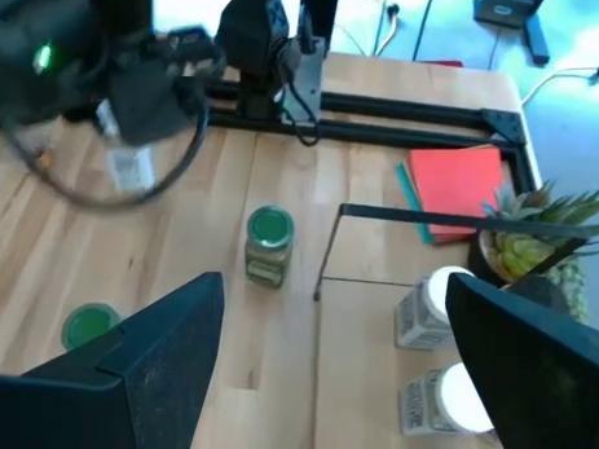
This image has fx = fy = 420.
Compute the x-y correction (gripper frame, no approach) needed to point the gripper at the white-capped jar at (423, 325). Right by 0.093m, down by 0.150m.
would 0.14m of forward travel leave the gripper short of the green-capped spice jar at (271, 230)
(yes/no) Yes.
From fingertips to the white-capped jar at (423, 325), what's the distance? 0.265m.
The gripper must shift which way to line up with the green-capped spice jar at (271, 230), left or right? Left.
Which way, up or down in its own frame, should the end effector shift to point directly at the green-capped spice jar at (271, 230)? Down.
